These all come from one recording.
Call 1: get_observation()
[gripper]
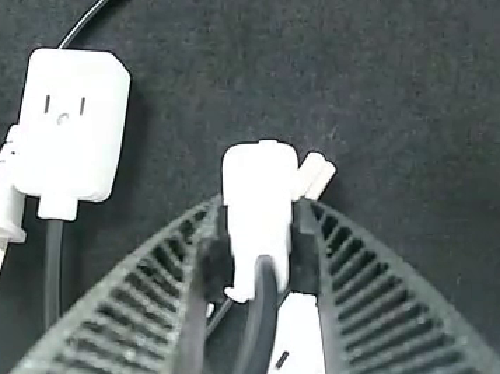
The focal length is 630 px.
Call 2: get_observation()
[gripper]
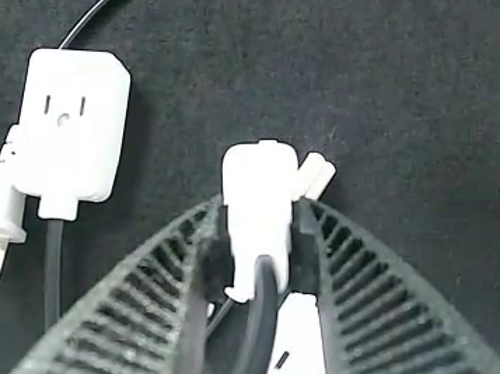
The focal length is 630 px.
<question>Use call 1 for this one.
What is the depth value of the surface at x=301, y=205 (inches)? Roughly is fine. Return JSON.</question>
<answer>{"estimate_in": 5}</answer>
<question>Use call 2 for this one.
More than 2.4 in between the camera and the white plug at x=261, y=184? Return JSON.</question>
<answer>{"estimate": true}</answer>
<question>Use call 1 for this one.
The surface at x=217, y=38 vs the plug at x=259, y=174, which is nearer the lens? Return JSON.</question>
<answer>{"estimate": "plug at x=259, y=174"}</answer>
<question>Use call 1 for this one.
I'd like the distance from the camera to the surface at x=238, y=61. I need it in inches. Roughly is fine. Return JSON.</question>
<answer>{"estimate_in": 9}</answer>
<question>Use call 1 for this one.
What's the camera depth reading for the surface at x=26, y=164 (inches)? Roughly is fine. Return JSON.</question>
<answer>{"estimate_in": 8}</answer>
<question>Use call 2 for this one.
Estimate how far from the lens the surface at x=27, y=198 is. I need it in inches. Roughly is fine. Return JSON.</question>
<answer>{"estimate_in": 9}</answer>
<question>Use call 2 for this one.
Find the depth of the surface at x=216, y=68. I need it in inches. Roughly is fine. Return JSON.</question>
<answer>{"estimate_in": 9}</answer>
